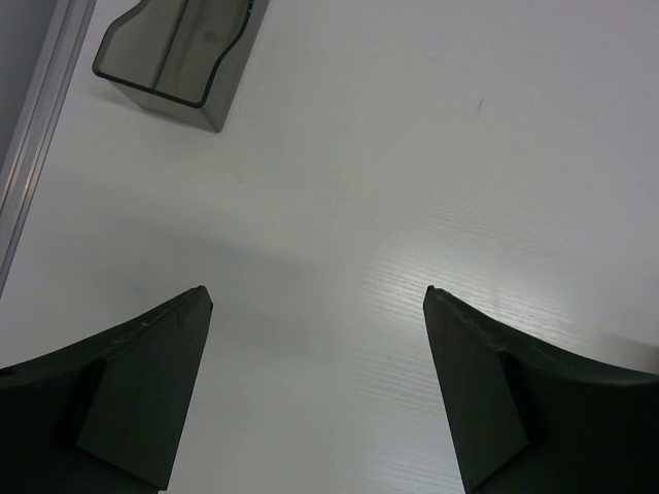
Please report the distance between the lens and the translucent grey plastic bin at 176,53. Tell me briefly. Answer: Maybe 335 mm.
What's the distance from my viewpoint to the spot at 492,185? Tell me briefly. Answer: Around 339 mm.
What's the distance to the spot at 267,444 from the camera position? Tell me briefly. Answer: It's roughly 320 mm from the lens.
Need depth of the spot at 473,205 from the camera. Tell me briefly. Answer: Roughly 338 mm.
